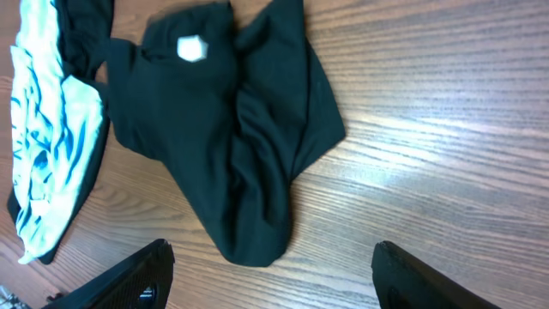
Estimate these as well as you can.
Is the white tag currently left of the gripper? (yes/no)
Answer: yes
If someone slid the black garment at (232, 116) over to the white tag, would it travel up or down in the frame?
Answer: up
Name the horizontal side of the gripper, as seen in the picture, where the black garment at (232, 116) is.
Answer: left
